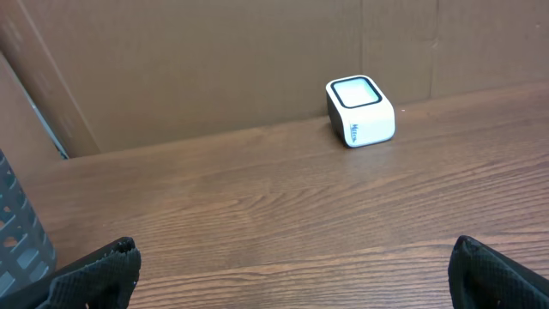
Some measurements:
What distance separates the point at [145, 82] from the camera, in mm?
620 mm from the camera.
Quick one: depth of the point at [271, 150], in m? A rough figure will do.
I'd say 0.52 m.
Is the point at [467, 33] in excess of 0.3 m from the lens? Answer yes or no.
Yes
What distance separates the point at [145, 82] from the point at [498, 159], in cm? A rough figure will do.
I get 67 cm.
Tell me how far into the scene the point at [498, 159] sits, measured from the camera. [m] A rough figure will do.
0.39 m or so.
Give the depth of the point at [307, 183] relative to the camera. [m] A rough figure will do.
0.42 m or so.
